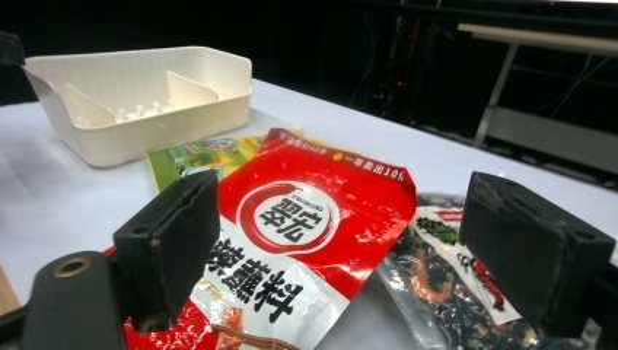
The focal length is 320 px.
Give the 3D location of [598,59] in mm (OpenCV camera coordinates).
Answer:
(1247, -500, 1351)

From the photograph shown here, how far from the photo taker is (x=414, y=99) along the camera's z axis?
1.931 meters

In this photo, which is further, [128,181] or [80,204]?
[128,181]

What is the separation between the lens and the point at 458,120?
2.016 metres

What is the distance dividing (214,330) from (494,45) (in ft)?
6.507

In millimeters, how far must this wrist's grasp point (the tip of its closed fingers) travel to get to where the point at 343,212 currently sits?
110

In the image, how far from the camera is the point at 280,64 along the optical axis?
167.9cm

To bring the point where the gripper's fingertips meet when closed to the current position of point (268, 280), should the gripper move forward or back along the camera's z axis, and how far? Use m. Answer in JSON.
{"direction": "forward", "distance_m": 0.077}

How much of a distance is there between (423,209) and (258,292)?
0.144 m

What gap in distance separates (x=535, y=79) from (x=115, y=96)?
1742 mm

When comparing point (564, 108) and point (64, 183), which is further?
point (564, 108)

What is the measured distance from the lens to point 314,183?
0.250 m

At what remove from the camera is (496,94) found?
1.483 m

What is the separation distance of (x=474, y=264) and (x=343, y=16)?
1.471 m

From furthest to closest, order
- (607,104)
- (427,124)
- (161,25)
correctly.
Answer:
(427,124) → (607,104) → (161,25)

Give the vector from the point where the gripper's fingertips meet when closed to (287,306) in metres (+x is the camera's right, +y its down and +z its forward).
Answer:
(-0.020, 0.064, 0.062)

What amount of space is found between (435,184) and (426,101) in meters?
1.840

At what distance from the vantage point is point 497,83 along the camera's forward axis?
1446 millimetres

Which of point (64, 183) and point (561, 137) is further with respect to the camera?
point (561, 137)

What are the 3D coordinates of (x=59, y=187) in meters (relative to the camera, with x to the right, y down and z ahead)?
(-0.241, 0.011, 0.304)

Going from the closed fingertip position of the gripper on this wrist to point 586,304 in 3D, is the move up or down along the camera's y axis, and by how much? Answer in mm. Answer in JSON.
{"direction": "down", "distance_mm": 17}

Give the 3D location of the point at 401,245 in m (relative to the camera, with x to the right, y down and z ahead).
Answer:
(0.061, 0.046, 0.206)

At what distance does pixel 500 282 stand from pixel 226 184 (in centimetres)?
22.4

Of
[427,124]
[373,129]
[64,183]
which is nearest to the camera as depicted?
[64,183]

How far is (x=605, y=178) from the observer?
1617mm

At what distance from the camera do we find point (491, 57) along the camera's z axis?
171.9 cm

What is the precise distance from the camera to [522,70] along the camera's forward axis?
4.852 feet
